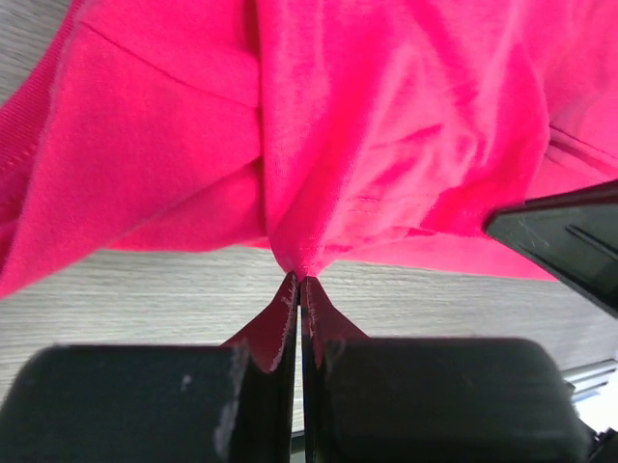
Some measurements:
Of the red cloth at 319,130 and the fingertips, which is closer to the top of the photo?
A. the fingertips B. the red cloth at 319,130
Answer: B.
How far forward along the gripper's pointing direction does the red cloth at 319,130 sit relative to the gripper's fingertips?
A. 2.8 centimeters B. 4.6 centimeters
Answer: B.
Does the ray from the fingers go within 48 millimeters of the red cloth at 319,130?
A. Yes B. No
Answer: A.
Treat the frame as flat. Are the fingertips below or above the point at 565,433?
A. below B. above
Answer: B.
